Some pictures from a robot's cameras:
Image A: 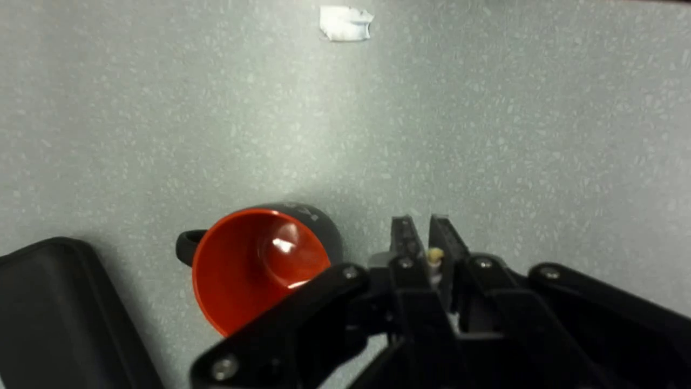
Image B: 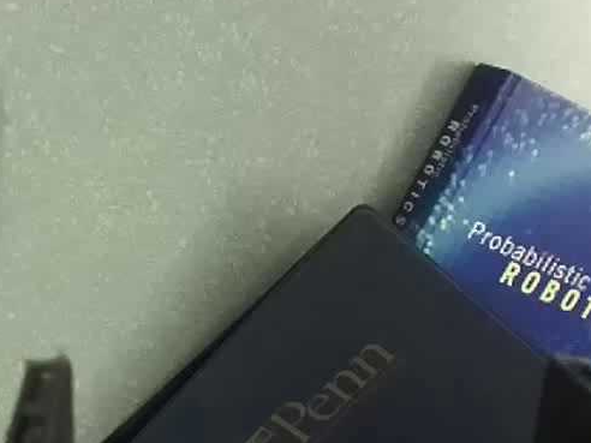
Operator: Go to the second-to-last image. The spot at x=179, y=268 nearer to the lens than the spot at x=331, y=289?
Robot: No
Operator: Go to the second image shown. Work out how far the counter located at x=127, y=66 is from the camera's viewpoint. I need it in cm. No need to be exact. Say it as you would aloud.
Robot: Fifty-four centimetres
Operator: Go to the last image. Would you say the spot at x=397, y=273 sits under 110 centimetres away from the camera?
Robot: Yes
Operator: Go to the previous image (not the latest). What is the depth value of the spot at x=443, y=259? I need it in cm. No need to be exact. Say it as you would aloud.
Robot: Fifteen centimetres
